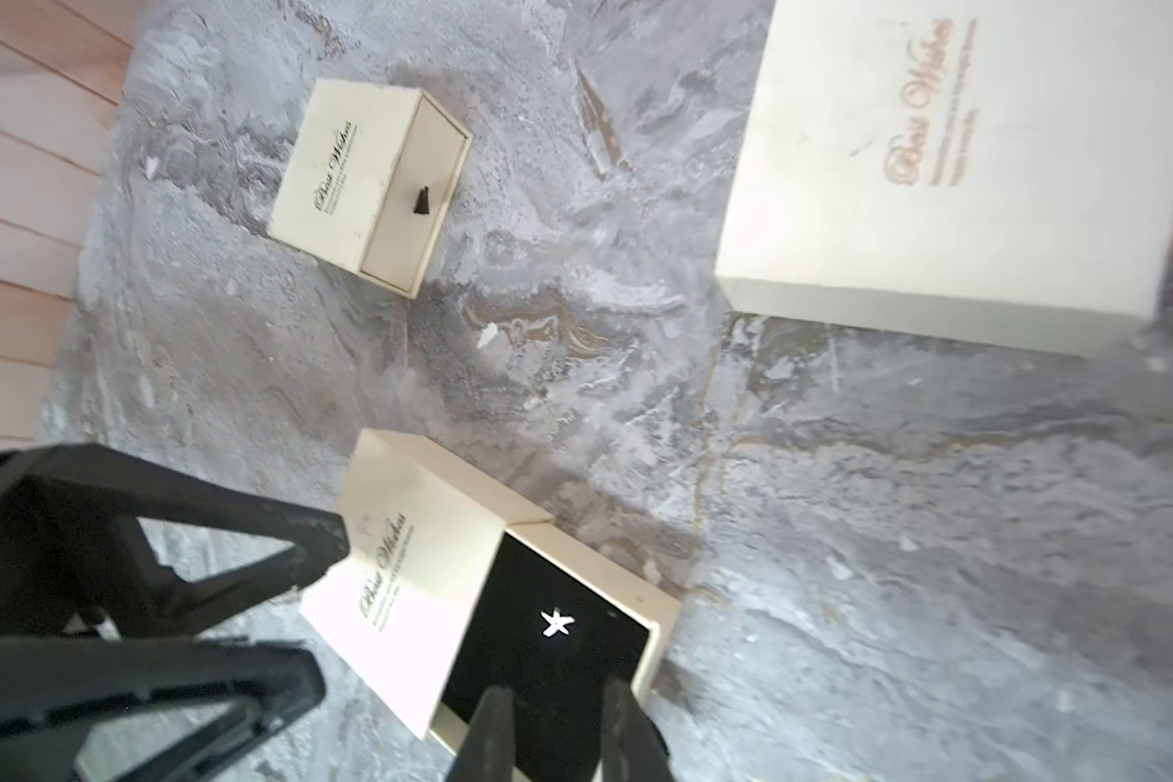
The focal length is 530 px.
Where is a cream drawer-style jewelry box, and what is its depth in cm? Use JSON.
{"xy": [378, 157], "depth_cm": 23.6}
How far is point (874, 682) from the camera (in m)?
0.153
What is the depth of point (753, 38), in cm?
19.5
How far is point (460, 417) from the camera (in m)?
0.240
